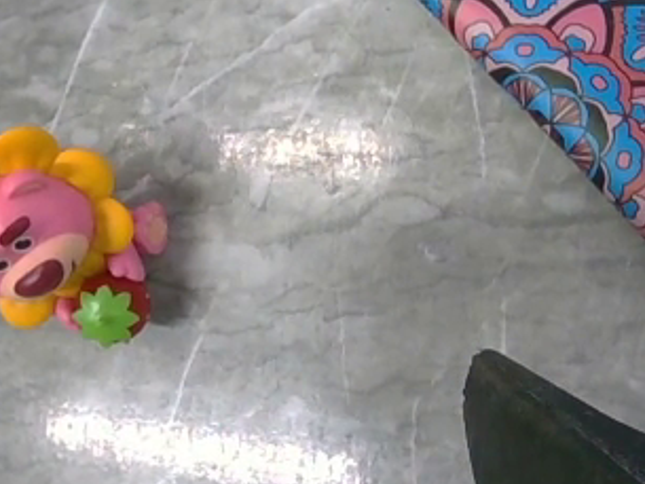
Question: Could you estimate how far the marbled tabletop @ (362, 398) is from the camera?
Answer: approx. 0.228 m

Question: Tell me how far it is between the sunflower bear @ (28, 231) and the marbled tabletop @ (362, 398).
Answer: approx. 0.099 m

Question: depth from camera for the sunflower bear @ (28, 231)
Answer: approx. 0.203 m

